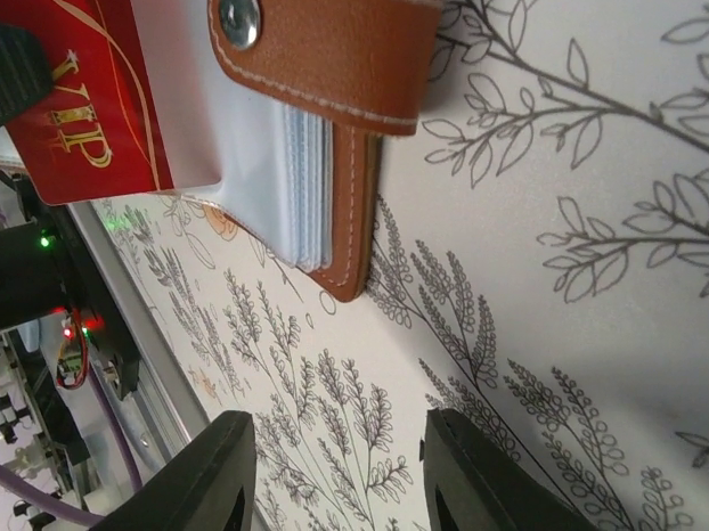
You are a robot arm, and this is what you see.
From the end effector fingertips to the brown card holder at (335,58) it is seven centimetres.
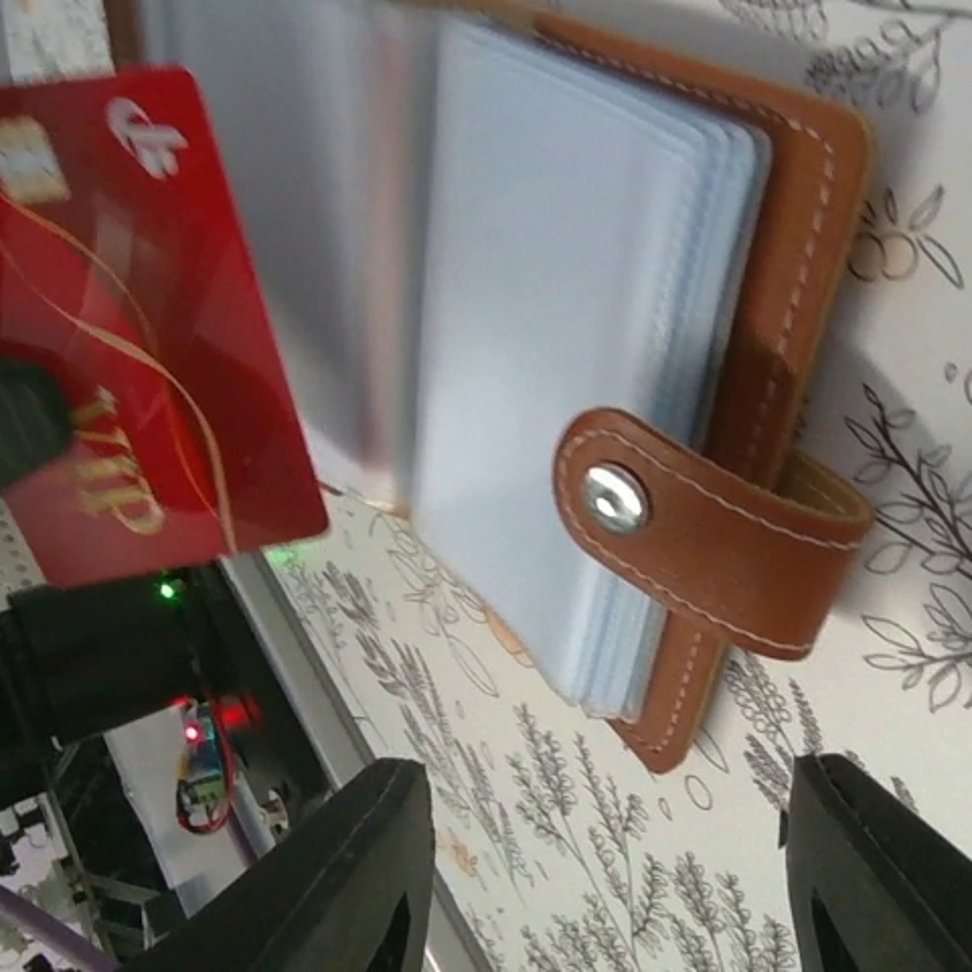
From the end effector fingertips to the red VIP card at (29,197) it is twelve centimetres.
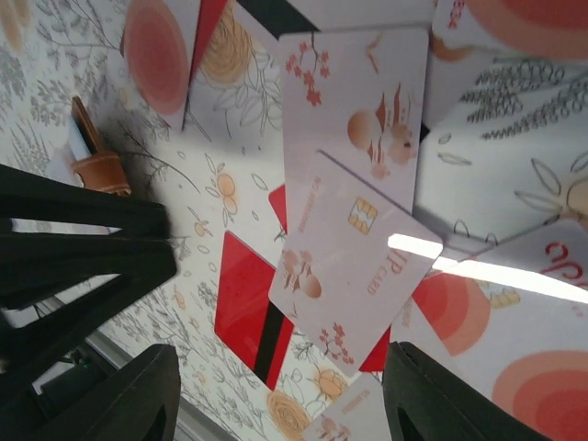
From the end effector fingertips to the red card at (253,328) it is twelve centimetres.
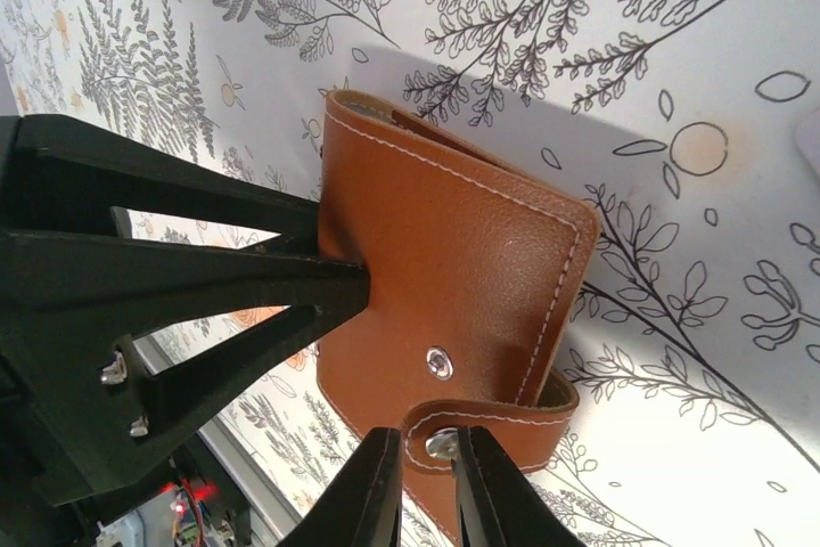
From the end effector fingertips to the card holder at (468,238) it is four centimetres.
